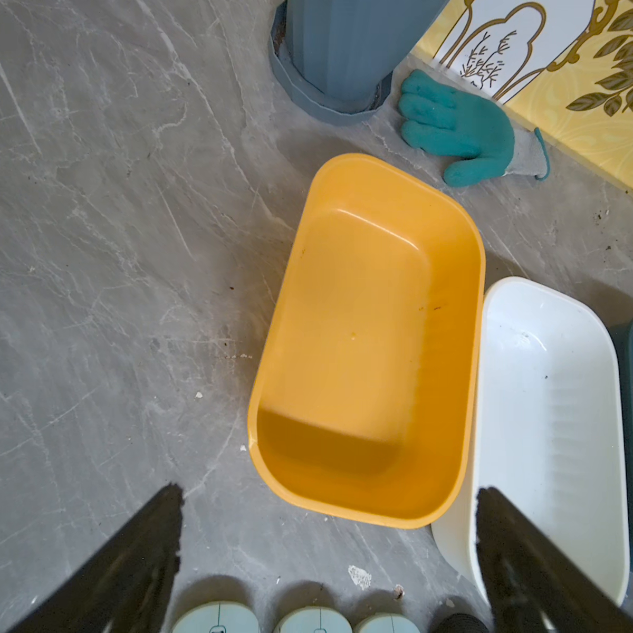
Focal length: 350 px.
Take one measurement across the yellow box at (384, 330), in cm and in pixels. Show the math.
Real size ≈ 24.7 cm
Edge pixels: (338, 516), (421, 182)
Apparent size = √((421 − 338)² + (516 − 182)²) = 344 px
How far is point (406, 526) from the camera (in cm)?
22.9
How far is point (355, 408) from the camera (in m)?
0.301
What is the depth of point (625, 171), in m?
0.543
